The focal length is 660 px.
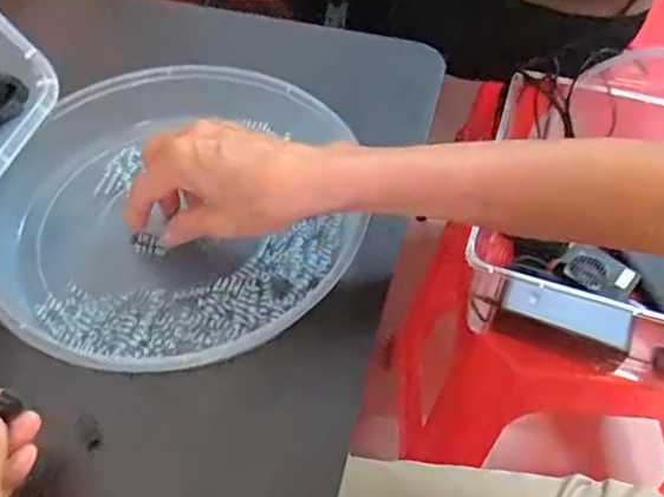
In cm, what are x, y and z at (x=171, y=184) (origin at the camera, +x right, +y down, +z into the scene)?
(-9.1, -3.6, 37.4)

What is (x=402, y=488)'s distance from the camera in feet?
1.737

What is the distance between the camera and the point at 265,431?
435 mm

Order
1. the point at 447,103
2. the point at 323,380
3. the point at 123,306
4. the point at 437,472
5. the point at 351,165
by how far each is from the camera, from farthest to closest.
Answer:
the point at 447,103
the point at 437,472
the point at 323,380
the point at 123,306
the point at 351,165

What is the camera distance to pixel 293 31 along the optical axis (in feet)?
1.920

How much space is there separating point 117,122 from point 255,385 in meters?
0.211

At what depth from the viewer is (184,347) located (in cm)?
37.6

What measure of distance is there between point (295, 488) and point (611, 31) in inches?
30.59

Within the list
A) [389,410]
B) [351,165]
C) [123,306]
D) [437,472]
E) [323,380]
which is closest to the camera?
[351,165]

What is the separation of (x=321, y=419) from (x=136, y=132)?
0.243 m

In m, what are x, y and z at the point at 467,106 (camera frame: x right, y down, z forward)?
(0.308, -0.323, 1.500)

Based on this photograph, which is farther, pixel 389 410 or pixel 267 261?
pixel 389 410

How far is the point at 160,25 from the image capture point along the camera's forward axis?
593 mm

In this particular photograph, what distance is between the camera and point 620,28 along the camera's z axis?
902 mm

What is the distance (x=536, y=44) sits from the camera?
94.6 centimetres

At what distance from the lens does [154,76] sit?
48.1cm

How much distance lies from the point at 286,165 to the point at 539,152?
0.457 feet

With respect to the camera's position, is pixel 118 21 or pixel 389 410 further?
pixel 389 410

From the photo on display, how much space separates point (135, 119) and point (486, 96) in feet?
3.660

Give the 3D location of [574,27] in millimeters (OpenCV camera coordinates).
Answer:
(336, -306, 906)

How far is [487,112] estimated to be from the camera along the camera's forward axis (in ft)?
4.859

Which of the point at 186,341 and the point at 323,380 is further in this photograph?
the point at 323,380

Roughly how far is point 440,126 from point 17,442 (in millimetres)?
1330
